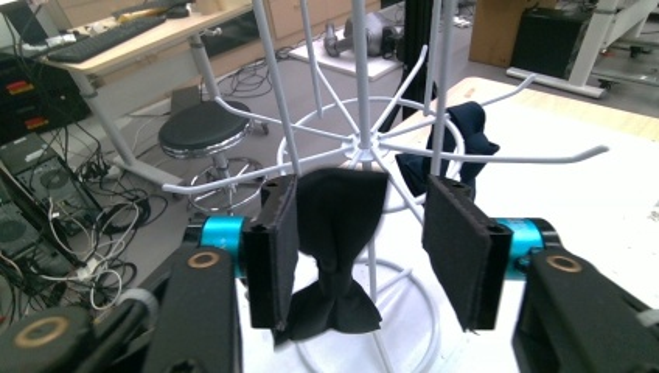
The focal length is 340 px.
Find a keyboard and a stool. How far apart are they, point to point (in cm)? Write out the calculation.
Keyboard: pixel (92, 45), depth ~ 113.7 cm
Stool: pixel (202, 131), depth ~ 108.9 cm
Difference in the image plane ~ 49.7 cm
Depth difference = 113.7 - 108.9 = 4.8 cm
Straight-line distance = sqrt(difference in the image plane**2 + depth difference**2) = sqrt(49.7**2 + 4.8**2) = 49.9 cm
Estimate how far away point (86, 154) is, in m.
1.852
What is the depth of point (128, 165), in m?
1.635
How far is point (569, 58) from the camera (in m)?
1.768
